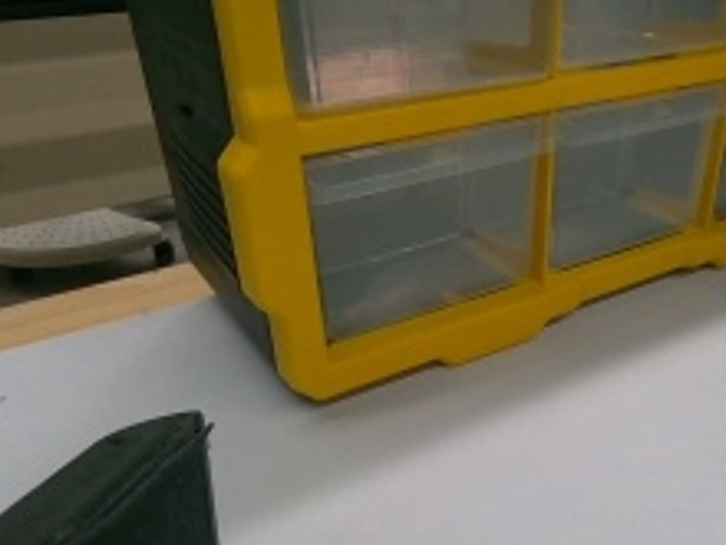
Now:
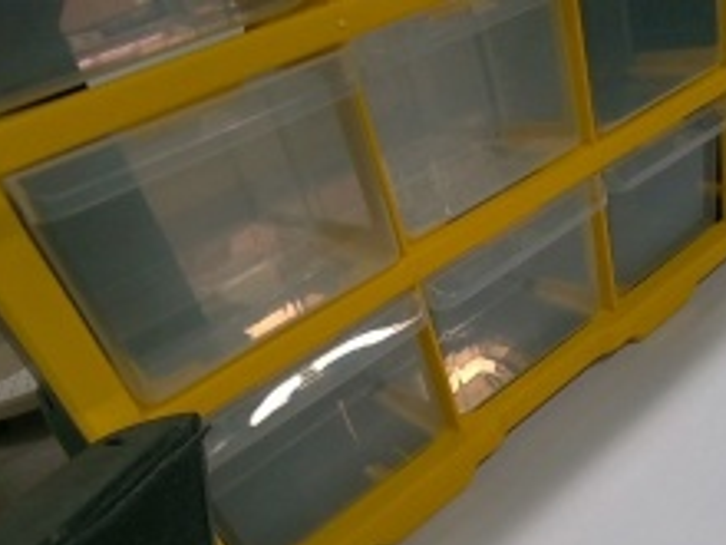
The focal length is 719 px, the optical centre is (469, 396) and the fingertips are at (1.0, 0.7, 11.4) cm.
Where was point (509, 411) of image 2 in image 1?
[590, 282]
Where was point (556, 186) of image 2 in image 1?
[697, 75]
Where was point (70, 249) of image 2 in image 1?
out of view
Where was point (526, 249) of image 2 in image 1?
[656, 121]
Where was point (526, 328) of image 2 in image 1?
[612, 229]
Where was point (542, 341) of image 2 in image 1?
[634, 234]
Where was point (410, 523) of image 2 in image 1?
[475, 351]
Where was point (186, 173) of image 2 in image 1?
out of view
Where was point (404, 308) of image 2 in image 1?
[535, 127]
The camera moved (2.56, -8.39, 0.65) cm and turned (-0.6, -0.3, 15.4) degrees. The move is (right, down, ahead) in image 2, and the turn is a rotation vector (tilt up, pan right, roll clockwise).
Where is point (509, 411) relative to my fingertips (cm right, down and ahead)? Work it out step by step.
In image 1: (590, 282)
Lens distortion: small
Corrected for the turn = (590, 282) rotated by (0.6, 0.3, -15.4) degrees = (558, 246)
Shift in y = 246 - 411 = -165 px
Pixels from centre = 246 - 396 = -150 px
Depth = (focal length * move down - pixels from centre * move ahead) / shift = (719 * (-8.39) - (-150) * 0.65) / (-165) = (-6032.41 - (-97.5)) / (-165) = -5934.91 / (-165) = 36.0 cm
Right of the camera = (x - centre x) * depth / focal length = (509 - 469) * 36.0 / 719 = 2.0 cm
Down from the camera = (y - centre y) * depth / focal length = (411 - 396) * 36.0 / 719 = 0.8 cm
Offset = (right, down, depth) - fingertips = (2.0, 0.8, 36.0) - (1.0, 0.7, 11.4) = (1.0, 0.1, 24.6) cm
If I closed now, would that point be between the fingertips? no
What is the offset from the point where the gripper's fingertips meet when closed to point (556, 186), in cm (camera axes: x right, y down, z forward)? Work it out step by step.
In image 1: (697, 75)
Lens distortion: small
Corrected for the turn = (697, 75) rotated by (0.6, 0.3, -15.4) degrees = (607, 16)
Shift in y = 16 - 186 = -170 px
Pixels from centre = 16 - 396 = -380 px
Depth = (focal length * move down - pixels from centre * move ahead) / shift = (719 * (-8.39) - (-380) * 0.65) / (-170) = (-6032.41 - (-247)) / (-170) = -5785.41 / (-170) = 34.0 cm
Right of the camera = (x - centre x) * depth / focal length = (556 - 469) * 34.0 / 719 = 4.1 cm
Down from the camera = (y - centre y) * depth / focal length = (186 - 396) * 34.0 / 719 = -9.9 cm
Offset = (right, down, depth) - fingertips = (4.1, -9.9, 34.0) - (1.0, 0.7, 11.4) = (3.1, -10.6, 22.6) cm
If I closed now, would that point be between the fingertips? no
